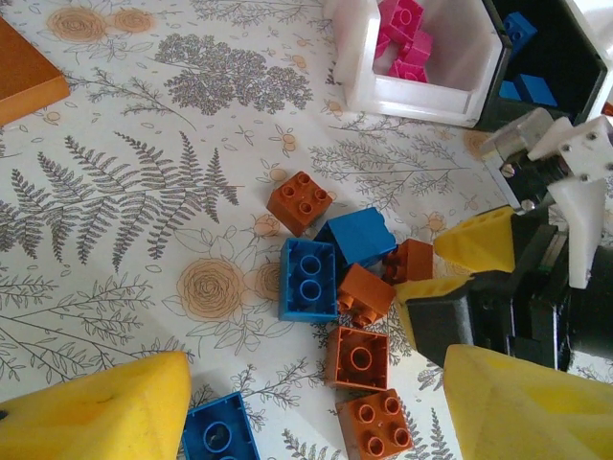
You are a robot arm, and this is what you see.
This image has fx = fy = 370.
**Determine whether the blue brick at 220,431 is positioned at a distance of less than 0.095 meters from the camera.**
no

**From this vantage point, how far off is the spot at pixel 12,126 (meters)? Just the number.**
0.238

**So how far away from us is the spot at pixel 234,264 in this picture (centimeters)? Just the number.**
24.0

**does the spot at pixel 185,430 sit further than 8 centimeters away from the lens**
yes

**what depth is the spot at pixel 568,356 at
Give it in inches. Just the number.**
7.3

